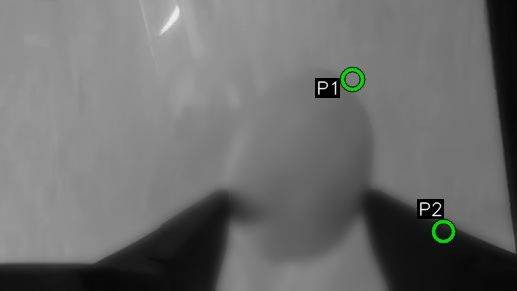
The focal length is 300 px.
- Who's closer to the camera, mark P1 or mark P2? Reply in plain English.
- mark P2
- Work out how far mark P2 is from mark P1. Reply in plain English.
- I get 103 millimeters.
